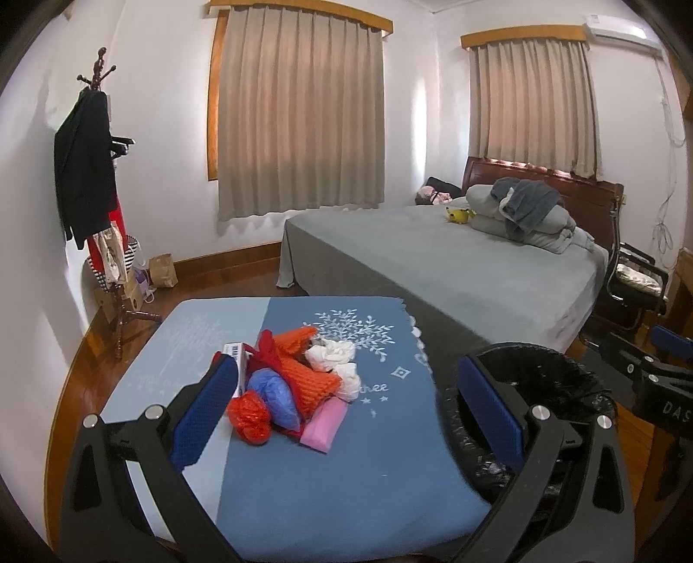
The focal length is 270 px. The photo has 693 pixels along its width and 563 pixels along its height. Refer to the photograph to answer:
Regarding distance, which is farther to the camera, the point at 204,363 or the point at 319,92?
the point at 319,92

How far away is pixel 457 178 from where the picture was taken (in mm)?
2876

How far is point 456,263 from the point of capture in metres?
1.041

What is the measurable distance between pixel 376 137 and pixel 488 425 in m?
2.786

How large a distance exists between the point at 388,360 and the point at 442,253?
0.829m

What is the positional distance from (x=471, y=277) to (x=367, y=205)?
6.407ft

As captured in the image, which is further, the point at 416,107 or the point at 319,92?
the point at 416,107

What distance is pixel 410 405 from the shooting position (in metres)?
0.367

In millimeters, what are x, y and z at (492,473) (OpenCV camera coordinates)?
(169, 225, 221)

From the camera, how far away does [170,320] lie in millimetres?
554

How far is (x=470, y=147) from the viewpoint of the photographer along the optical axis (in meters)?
2.484

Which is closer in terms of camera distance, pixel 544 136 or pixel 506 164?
pixel 544 136

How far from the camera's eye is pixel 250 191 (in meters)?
2.016

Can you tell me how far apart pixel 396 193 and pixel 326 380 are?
9.412 ft

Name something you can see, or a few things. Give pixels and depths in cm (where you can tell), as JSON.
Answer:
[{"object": "coat stand", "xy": [118, 315]}, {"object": "pink packet", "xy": [323, 427], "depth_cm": 31.2}, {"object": "blue-clothed table", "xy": [338, 468], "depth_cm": 27.3}, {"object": "blue bag", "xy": [275, 392], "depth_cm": 31.8}, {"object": "small white box", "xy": [238, 360]}, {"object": "red plastic bag", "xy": [249, 418], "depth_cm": 28.3}]

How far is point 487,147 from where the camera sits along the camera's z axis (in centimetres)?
233.3

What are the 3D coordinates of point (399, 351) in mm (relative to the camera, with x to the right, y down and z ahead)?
(94, 127, 485)

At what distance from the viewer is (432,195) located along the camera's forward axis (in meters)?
2.850
